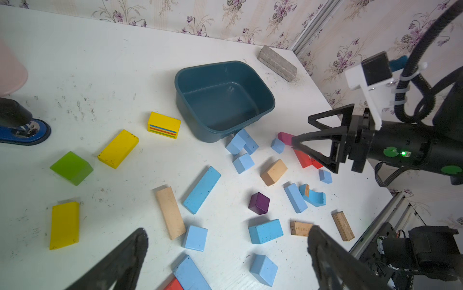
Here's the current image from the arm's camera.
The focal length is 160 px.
How far is the red block located at (301, 158) displaced sideways from the gripper fingers? No need to be exact.
Roughly 21 centimeters to the right for the red block located at (301, 158).
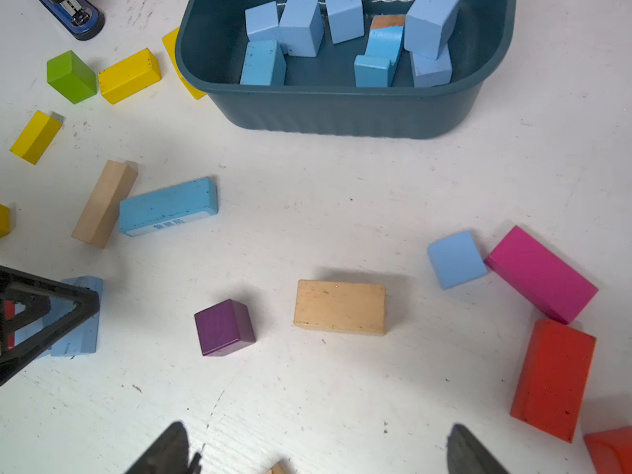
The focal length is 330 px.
How far is the bin located at (345, 114) displaced sideways from the gripper fingers? No need to be exact.
Roughly 2 centimeters to the right for the bin located at (345, 114).
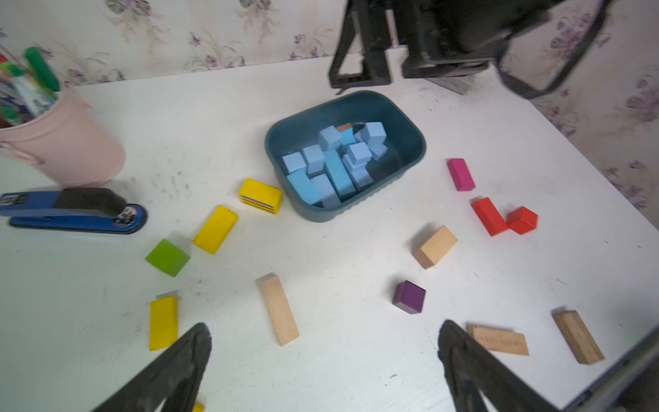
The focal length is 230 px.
How far is the dark blue stapler located at (70, 212) displaced sideways from the gripper fingers? No need to be exact.
Roughly 31 centimeters to the left for the dark blue stapler located at (70, 212).
